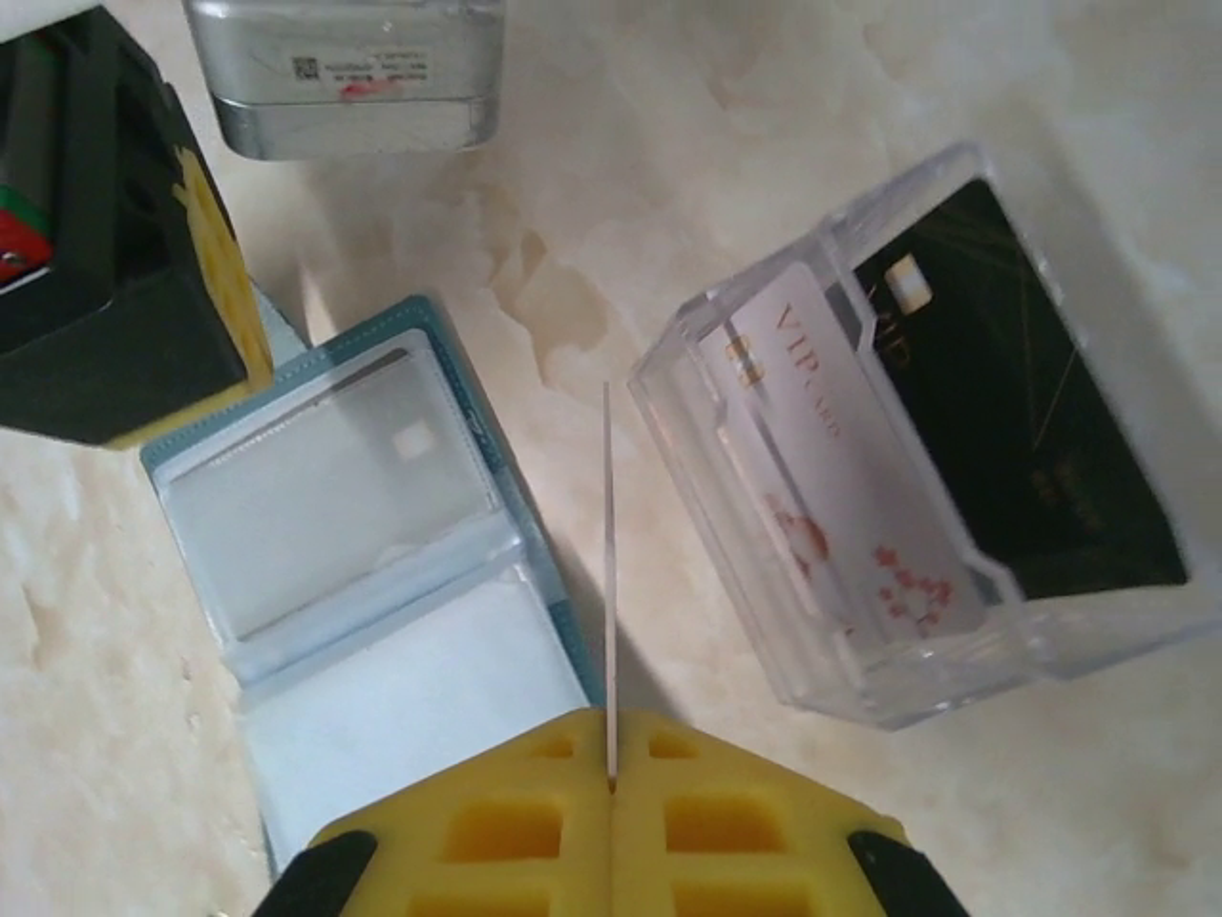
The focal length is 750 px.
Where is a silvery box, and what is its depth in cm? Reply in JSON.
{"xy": [346, 77], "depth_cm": 10.5}
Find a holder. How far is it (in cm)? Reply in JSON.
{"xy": [363, 554], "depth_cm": 21.4}
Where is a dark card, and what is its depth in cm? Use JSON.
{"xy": [1022, 430], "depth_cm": 15.1}
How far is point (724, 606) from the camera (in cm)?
20.9
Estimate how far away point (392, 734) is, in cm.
19.8
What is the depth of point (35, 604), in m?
0.238
